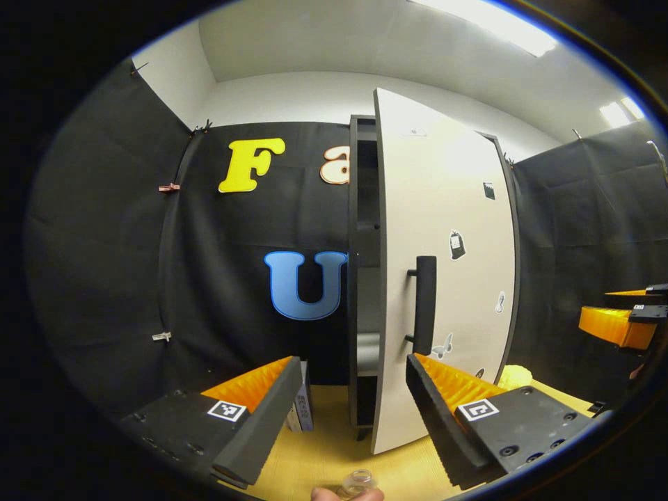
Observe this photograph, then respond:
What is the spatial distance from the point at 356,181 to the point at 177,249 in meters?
0.834

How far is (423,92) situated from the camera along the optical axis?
38.83 inches

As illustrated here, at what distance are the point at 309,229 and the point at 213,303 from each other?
539mm

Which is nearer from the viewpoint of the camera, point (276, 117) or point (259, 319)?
point (259, 319)

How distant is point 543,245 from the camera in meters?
0.877

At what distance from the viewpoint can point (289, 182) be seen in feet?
2.937

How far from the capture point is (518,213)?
39.27 inches

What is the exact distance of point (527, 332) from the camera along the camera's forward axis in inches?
34.90

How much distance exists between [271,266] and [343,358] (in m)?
0.523

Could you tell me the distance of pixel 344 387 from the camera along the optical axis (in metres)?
0.773

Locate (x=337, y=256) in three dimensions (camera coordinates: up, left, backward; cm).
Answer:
(-2.6, -1.2, -86.9)

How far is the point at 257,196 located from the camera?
2.874 feet

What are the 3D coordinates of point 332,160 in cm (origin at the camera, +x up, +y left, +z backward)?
(46.0, 1.1, -92.9)

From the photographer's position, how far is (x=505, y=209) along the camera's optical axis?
1.224ft

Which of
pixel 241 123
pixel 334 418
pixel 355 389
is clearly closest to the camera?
pixel 355 389

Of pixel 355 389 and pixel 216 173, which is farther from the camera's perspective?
pixel 216 173

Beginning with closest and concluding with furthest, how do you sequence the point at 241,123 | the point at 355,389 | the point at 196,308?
1. the point at 355,389
2. the point at 196,308
3. the point at 241,123

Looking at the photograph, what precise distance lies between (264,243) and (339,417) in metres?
0.792

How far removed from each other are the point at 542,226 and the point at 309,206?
1331 millimetres

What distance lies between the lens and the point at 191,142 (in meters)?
0.847

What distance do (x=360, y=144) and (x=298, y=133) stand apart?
61.6 centimetres

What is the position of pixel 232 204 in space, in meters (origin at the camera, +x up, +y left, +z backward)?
(0.222, 0.436, -0.861)

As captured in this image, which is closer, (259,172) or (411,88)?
(259,172)
